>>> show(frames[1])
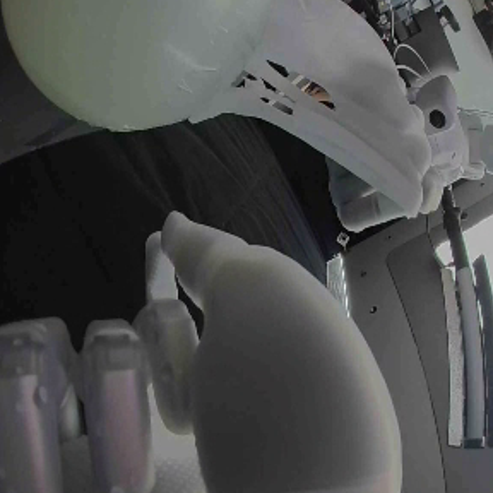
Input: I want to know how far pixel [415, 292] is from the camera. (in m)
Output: roughly 1.81 m
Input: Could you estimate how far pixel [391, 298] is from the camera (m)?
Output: roughly 1.96 m
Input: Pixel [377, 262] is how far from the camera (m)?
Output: roughly 2.43 m
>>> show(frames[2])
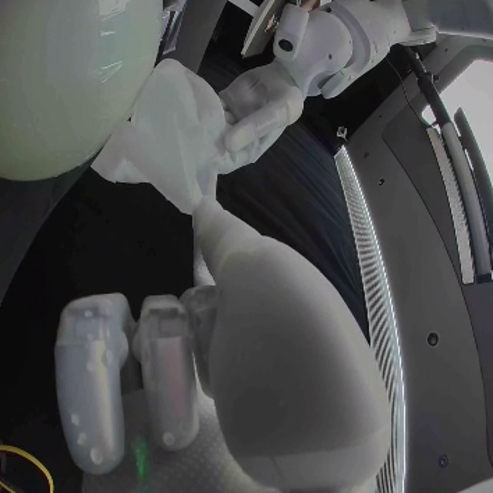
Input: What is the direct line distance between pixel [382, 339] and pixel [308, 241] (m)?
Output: roughly 0.83 m
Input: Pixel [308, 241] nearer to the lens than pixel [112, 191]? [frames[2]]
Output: no
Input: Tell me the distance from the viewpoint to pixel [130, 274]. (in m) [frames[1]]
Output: roughly 0.60 m
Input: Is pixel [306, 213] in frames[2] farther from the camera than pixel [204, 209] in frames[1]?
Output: yes
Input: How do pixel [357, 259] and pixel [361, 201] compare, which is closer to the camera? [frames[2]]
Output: pixel [357, 259]
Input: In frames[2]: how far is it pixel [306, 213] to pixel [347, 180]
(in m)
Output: roughly 1.33 m
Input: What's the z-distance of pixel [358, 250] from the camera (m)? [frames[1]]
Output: roughly 2.82 m
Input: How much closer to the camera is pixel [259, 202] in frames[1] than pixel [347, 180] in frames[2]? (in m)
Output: 0.55 m
